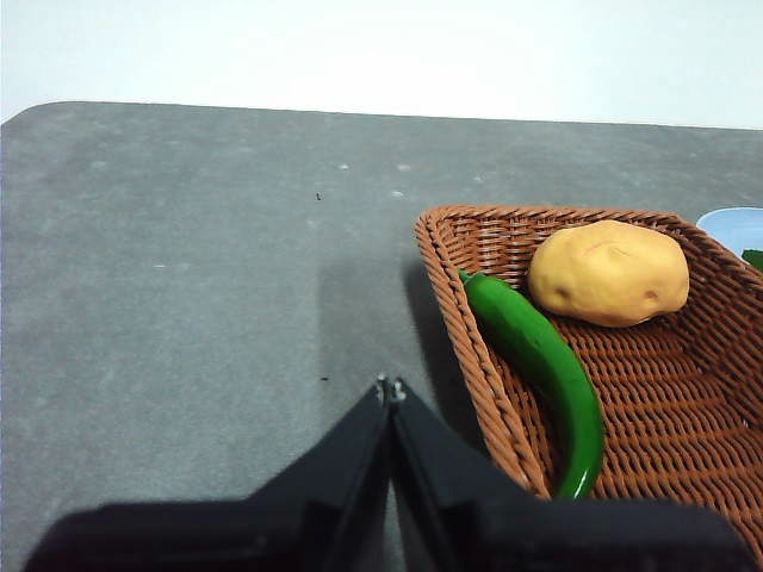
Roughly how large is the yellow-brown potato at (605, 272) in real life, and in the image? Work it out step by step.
Real size ≈ 9.0 cm
Endpoints: (535, 256), (687, 291)
Size in pixels = sqrt((687 - 535)^2 + (291 - 256)^2) = 156 px
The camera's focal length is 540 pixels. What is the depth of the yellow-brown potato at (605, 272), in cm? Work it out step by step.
Depth = focal length * real size / size in pixels = 540 * 9.0 / 156 = 31.2 cm
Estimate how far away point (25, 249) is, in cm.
38.5
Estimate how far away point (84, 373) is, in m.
0.291
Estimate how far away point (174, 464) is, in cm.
24.9
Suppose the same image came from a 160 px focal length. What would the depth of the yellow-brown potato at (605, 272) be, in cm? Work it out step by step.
Depth = focal length * real size / size in pixels = 160 * 9.0 / 156 = 9.2 cm
